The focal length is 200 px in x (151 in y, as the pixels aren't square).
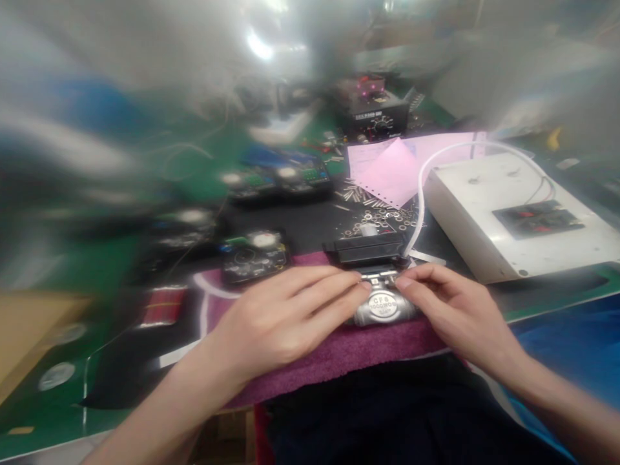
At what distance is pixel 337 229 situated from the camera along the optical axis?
317 millimetres

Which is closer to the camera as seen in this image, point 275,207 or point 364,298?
point 364,298

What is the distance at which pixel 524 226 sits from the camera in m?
0.170

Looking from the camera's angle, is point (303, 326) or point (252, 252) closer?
point (303, 326)

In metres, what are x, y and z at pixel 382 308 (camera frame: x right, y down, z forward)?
(0.068, 0.096, 0.184)

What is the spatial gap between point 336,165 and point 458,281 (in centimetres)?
34.6

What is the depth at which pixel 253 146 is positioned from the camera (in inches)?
19.89

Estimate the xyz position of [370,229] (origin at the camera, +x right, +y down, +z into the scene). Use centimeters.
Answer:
(6.9, -0.4, 22.2)

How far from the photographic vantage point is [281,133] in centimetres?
48.6

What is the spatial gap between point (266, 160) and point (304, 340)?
0.431 metres

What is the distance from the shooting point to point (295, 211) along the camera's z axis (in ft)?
1.164

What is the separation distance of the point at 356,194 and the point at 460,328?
279 millimetres

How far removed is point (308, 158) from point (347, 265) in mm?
328

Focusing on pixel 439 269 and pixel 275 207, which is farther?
pixel 275 207

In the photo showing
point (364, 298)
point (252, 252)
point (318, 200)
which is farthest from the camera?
point (318, 200)

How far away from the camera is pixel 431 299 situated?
0.518 feet

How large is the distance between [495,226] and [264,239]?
256 millimetres

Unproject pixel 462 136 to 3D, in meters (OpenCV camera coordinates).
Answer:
(0.270, -0.228, 0.318)

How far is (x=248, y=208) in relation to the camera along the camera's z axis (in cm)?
38.0

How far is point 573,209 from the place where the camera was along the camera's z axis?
16.3cm

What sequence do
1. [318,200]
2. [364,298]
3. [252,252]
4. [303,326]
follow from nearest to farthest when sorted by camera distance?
[303,326], [364,298], [252,252], [318,200]

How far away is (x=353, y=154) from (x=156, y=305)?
0.418 meters

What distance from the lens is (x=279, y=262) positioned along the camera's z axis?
0.250 meters
